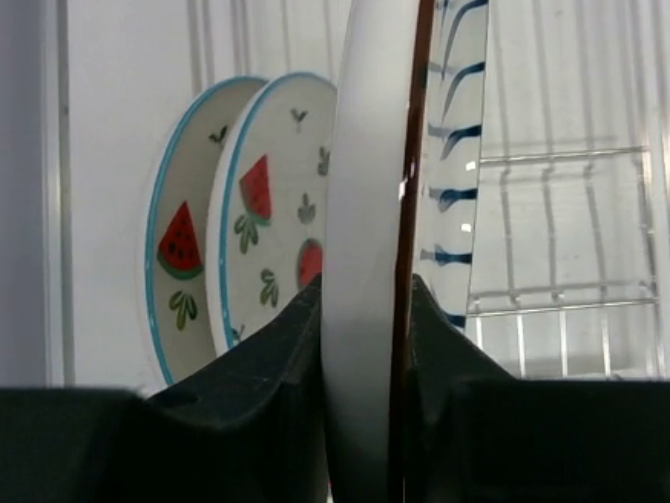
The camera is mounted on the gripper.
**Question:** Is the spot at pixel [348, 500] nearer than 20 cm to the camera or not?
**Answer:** yes

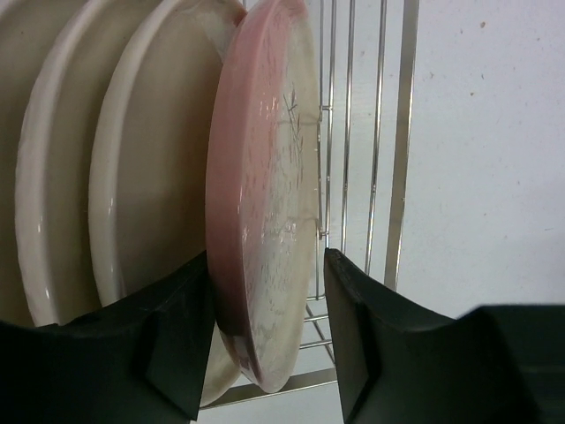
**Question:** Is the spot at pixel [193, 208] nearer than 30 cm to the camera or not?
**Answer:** yes

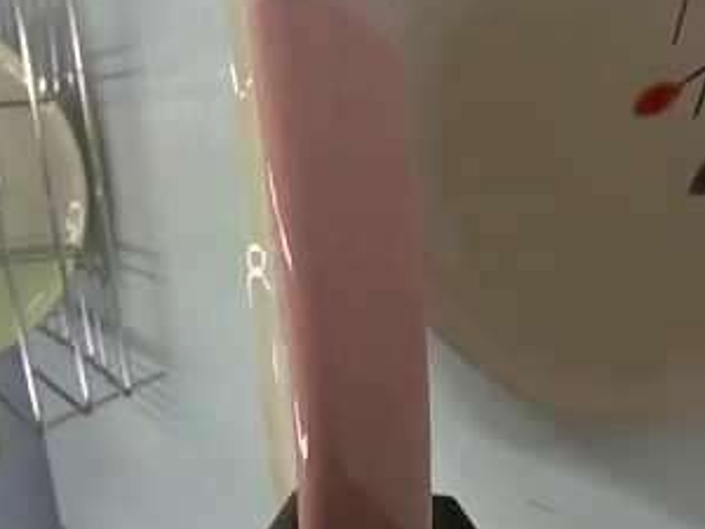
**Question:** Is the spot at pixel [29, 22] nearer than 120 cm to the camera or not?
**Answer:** yes

